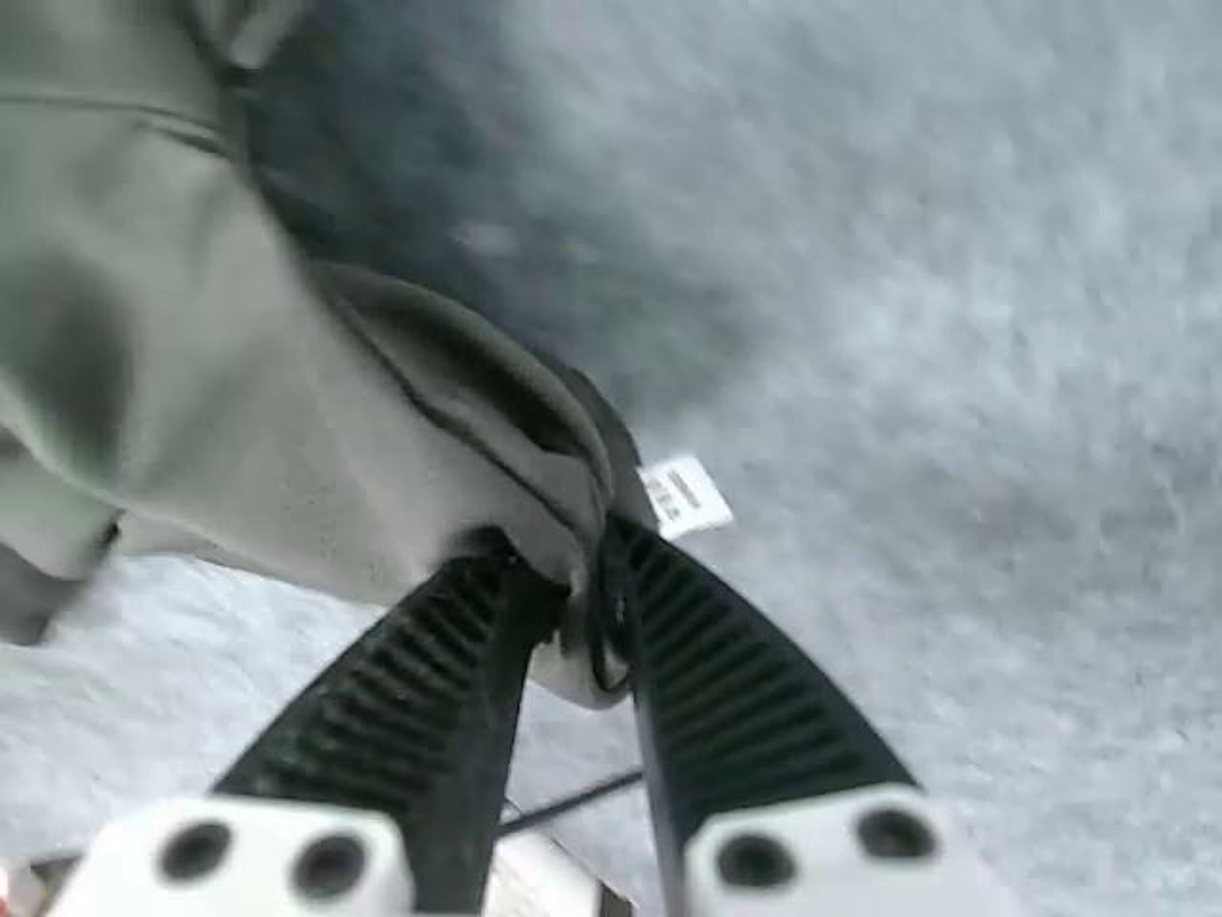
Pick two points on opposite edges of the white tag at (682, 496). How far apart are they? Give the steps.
True span ≈ 1.5 cm
Opposite edges: (654, 506), (714, 485)
Span in the image = √((714 − 654)² + (506 − 485)²) = 64 px
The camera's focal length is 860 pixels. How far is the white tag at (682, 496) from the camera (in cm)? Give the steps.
Depth = focal length × true span / span in the image = 860 × 1.5 / 64 = 20.2 cm
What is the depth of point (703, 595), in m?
0.12
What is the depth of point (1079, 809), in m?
0.24
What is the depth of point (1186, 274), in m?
0.16
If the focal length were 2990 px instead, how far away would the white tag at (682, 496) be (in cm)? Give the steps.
Depth = focal length × true span / span in the image = 2990 × 1.5 / 64 = 70.1 cm
